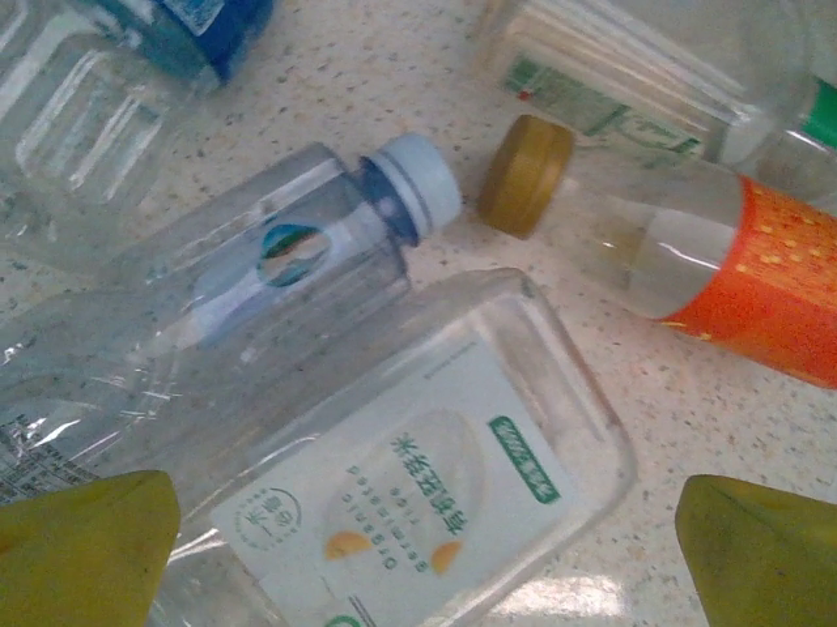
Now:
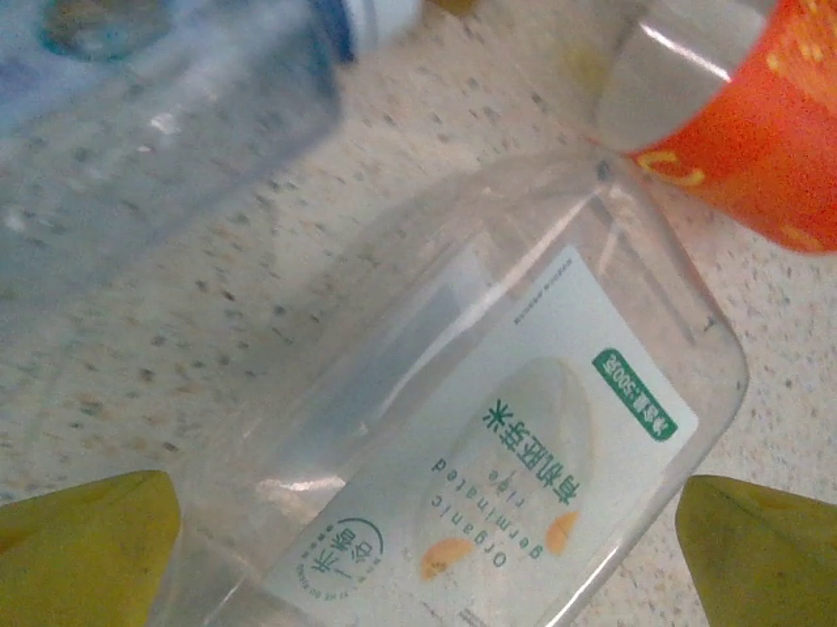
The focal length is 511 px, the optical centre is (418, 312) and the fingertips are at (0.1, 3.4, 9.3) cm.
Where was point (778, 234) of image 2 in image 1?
[789, 373]
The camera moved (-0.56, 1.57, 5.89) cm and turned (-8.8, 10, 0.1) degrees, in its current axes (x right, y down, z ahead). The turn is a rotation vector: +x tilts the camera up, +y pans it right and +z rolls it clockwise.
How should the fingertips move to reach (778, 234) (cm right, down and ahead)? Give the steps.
In image 1: (789, 373)
Lens distortion: small
With the camera's turn undone = (789, 373) rotated by (8.8, -10, -0.1) degrees = (665, 291)
Disparity in x = 665 − 778 = -113 px
Pixels from centre = 665 − 418 = 247 px
Depth = (focal length × move right − pixels from centre × move ahead) ÷ disparity = (511 × (-0.56) − 247 × 5.89) ÷ (-113) = (-286.16 − 1454.83) ÷ (-113) = -1740.99 ÷ (-113) = 15.4 cm
Right of the camera ≈ 11.0 cm
Down from the camera ≈ -2.4 cm
From the fingertips = (right, down, depth) − fingertips = (11.0, -2.4, 15.4) − (0.1, 3.4, 9.3) = (10.9, -5.8, 6.1) cm
Would closing now pinch that exact spot? no
